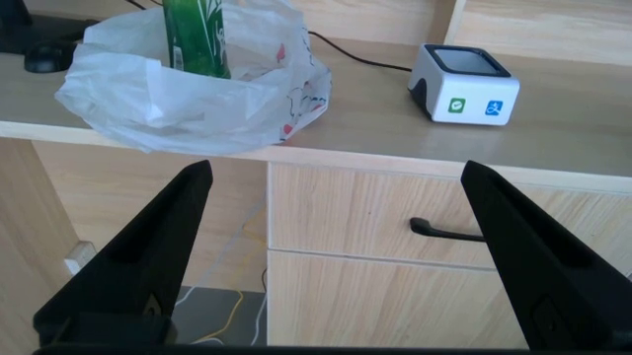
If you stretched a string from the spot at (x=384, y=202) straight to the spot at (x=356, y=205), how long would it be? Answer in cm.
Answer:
About 3.1 centimeters, straight-line.
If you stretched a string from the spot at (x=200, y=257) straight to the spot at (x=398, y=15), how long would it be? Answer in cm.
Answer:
About 93.3 centimeters, straight-line.
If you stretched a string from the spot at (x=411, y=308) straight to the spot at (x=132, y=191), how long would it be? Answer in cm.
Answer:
About 84.9 centimeters, straight-line.
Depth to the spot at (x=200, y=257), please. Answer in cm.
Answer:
Somewhere near 109.5 centimeters.
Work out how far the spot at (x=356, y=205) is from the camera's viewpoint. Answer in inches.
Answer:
14.2 inches, roughly.
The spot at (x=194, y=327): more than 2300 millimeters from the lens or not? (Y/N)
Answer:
N
